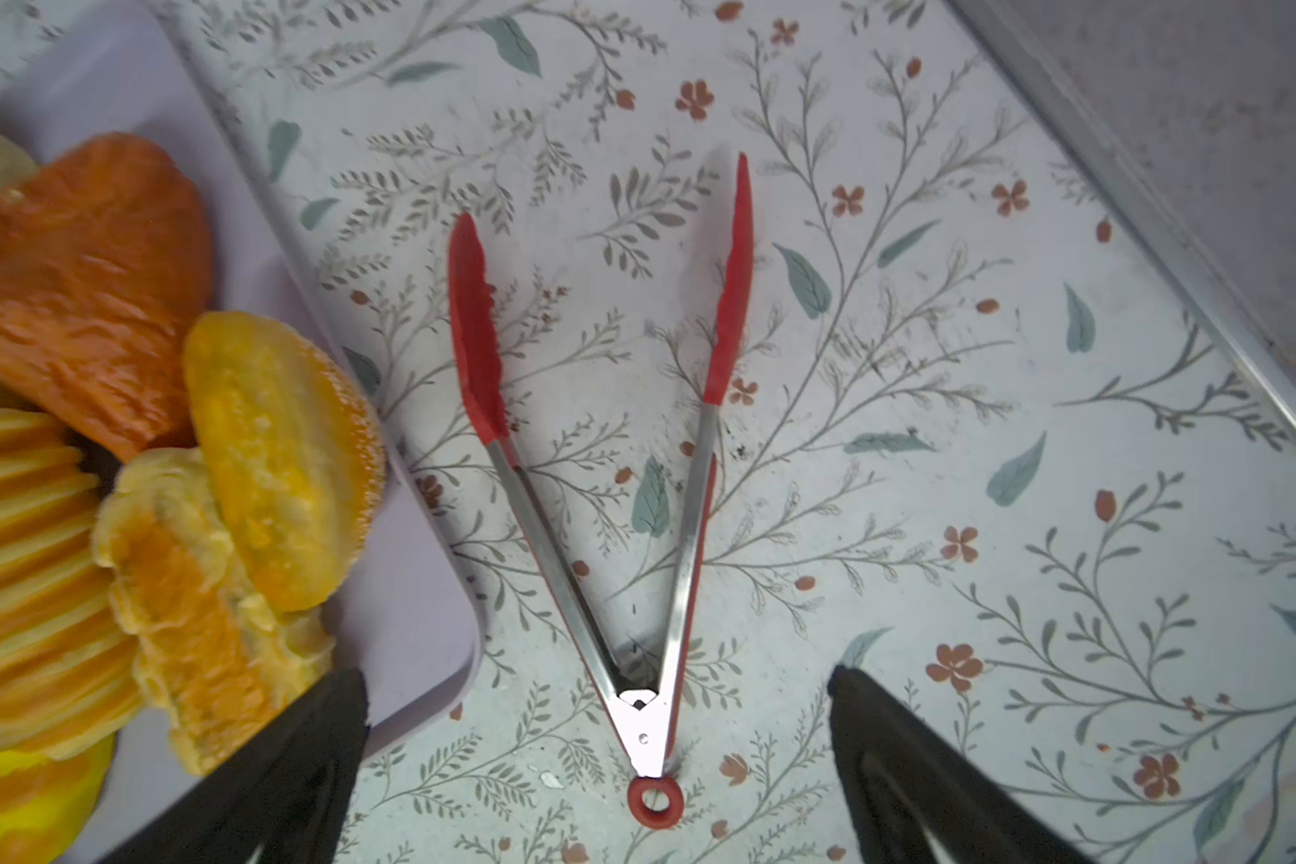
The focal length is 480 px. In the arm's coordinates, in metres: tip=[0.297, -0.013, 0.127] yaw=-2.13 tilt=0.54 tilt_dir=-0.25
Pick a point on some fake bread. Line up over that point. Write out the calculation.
Fake bread: pixel (114, 397)
Where the gripper would land: (643, 554)
Gap right in the picture ~ -0.224 m
Gap up in the picture ~ 0.065 m
Picture right, in the arm's axes = (cos(yaw), sin(yaw)) = (cos(-2.13), sin(-2.13)) = (-0.531, -0.848)
Picture up, in the arm's axes = (-sin(yaw), cos(yaw)) = (0.848, -0.531)
Move = gap right * picture right + gap up * picture up = -0.224 * (-0.531, -0.848) + 0.065 * (0.848, -0.531) = (0.174, 0.155) m
Goal = tip + move = (0.297, -0.013) + (0.174, 0.155) = (0.471, 0.142) m
Length of the move = sqrt(0.174**2 + 0.155**2) = 0.233 m
Lined up before moving (within 0.02 m)? 0.233 >= 0.02, so no
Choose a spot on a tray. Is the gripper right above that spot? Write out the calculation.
Tray: pixel (406, 622)
Where the gripper would land: (643, 554)
Gap right in the picture ~ -0.112 m
Gap up in the picture ~ -0.032 m
Picture right, in the arm's axes = (cos(yaw), sin(yaw)) = (cos(-2.13), sin(-2.13)) = (-0.531, -0.848)
Picture up, in the arm's axes = (-sin(yaw), cos(yaw)) = (0.848, -0.531)
Move = gap right * picture right + gap up * picture up = -0.112 * (-0.531, -0.848) + (-0.032) * (0.848, -0.531) = (0.032, 0.112) m
Goal = tip + move = (0.297, -0.013) + (0.032, 0.112) = (0.329, 0.099) m
Length of the move = sqrt(0.032**2 + 0.112**2) = 0.116 m
Lined up (within 0.02 m)? 0.116 >= 0.02, so no
